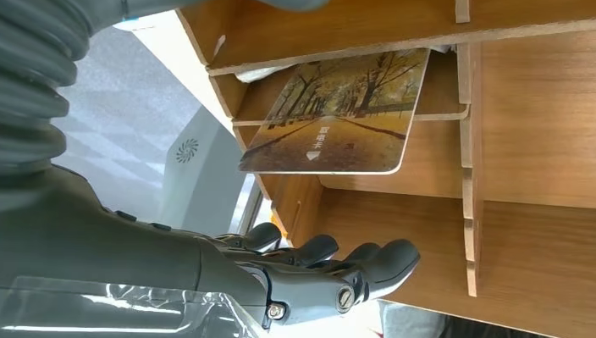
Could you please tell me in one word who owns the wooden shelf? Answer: Unknown
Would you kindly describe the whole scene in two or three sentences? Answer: A dark robotic hand with a ribbed sleeve above it reaches toward a wooden shelf unit with several compartments. A flat, rounded-corner item printed with an autumn scene of trees and a path is at the shelf. A pale grey surface is visible on the left.
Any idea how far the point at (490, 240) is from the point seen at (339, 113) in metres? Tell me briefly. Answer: approx 0.118 metres
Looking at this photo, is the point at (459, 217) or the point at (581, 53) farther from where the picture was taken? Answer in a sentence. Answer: The farther one is the point at (459, 217).
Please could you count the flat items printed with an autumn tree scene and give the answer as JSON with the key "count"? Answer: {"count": 1}
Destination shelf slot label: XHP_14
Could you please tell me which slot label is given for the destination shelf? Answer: XHP_14
